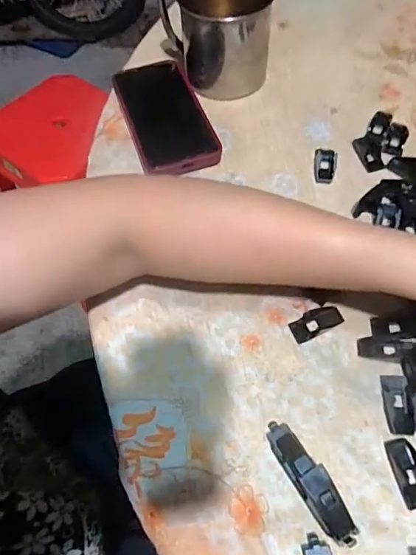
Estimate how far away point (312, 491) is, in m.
0.271
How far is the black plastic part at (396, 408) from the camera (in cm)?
30.8
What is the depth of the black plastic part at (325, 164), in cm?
41.0
